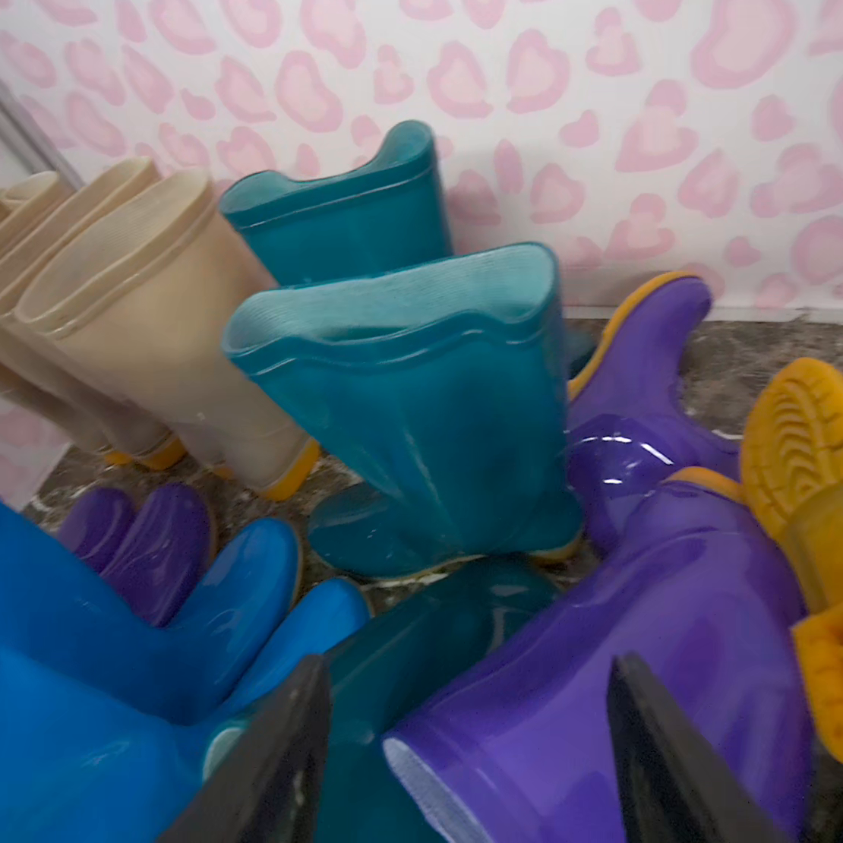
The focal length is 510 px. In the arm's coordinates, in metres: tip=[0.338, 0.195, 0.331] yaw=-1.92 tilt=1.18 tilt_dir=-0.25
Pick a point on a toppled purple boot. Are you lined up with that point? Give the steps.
Toppled purple boot: pixel (530, 706)
Spot straight below the gripper: (553, 774)
Gap right in the image ≈ -0.008 m
Gap up in the image ≈ 0.024 m
Image right, in the arm's axes = (cos(yaw), sin(yaw)) = (cos(-1.92), sin(-1.92)) = (-0.342, -0.940)
Image up, in the arm's axes = (-sin(yaw), cos(yaw)) = (0.940, -0.342)
Move = gap right · image right + gap up · image up = -0.008 · (-0.342, -0.940) + 0.024 · (0.940, -0.342) = (0.025, -0.001) m
Goal = tip + move = (0.338, 0.195) + (0.025, -0.001) = (0.363, 0.194) m
Distance to move = √(0.025² + (-0.001)²) = 0.025 m
Lined up (within 0.02 m)? 0.025 ≥ 0.02, so no
